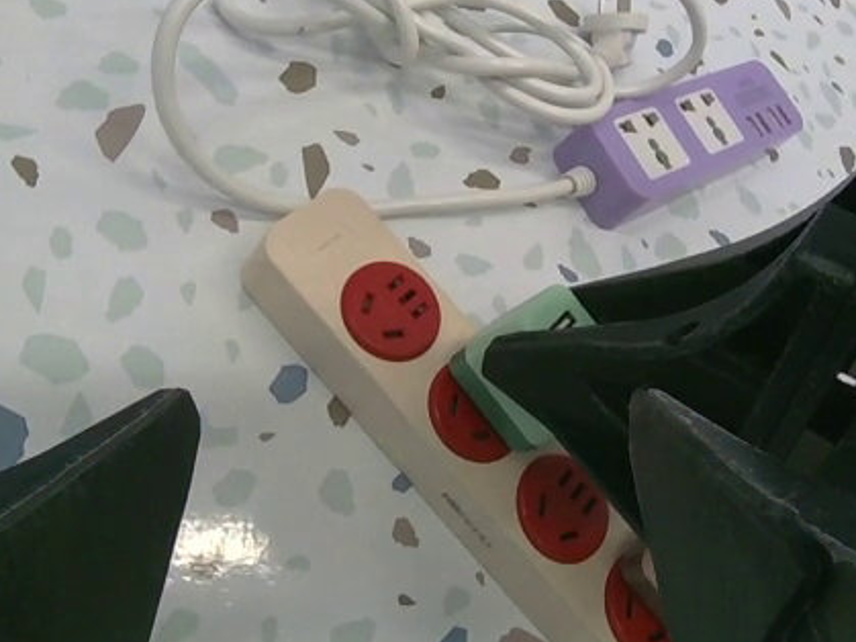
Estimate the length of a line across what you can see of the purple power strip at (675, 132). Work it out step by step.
Real size ≈ 5.1 cm
Edge pixels: (658, 95), (700, 186)
Size in pixels = √((700 - 658)² + (186 - 95)²) = 100 px
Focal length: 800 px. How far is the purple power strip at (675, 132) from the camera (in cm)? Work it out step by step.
Distance = focal length × real size / size in pixels = 800 × 5.1 / 100 = 40.8 cm
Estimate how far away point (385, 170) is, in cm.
33.6
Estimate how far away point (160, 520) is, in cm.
12.8
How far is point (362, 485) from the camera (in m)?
0.274
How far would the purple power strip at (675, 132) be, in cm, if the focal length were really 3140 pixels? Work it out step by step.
Distance = focal length × real size / size in pixels = 3140 × 5.1 / 100 = 160.1 cm
